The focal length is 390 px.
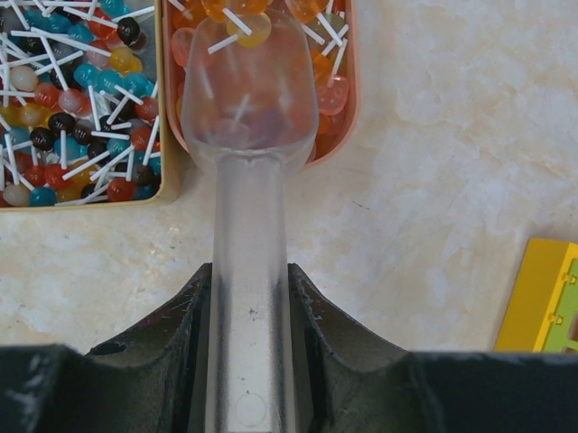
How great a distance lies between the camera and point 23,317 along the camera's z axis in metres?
0.23

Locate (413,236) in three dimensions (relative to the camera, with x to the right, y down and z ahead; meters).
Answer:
(0.080, 0.013, 0.258)

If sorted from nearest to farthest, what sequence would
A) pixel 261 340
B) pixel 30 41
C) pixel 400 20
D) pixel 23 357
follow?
pixel 23 357, pixel 261 340, pixel 30 41, pixel 400 20

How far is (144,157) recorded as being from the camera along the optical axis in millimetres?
215

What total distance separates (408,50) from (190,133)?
0.564 ft

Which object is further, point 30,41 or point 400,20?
point 400,20

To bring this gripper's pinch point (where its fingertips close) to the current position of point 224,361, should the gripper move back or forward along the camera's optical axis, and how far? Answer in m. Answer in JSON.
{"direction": "back", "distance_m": 0.039}

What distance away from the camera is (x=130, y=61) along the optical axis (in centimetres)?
22.4

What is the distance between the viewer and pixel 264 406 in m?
0.10

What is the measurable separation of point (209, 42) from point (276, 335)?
4.80 inches

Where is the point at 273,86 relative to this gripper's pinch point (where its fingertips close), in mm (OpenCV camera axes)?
(7, -75, 12)

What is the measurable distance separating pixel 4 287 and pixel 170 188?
0.13 meters

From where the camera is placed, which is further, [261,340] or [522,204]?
[522,204]

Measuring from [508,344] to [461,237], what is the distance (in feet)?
0.24

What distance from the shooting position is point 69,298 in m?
0.23

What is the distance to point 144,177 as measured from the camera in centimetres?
21.5

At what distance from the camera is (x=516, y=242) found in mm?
266

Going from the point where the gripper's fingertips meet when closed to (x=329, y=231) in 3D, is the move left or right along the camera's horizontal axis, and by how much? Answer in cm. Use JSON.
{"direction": "right", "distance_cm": 3.9}

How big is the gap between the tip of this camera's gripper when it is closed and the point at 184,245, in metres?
0.11

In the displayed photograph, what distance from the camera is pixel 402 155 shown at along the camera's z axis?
25.7 cm

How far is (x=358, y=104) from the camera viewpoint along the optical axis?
0.21 meters

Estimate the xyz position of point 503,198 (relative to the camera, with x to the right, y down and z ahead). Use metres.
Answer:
(0.140, -0.012, 0.265)

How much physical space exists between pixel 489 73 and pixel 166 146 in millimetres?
212

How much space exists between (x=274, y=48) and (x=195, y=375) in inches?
5.33

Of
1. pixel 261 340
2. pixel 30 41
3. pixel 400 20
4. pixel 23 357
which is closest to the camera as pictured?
pixel 23 357

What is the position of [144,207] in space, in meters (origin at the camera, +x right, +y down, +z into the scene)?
(-0.091, -0.006, 0.238)
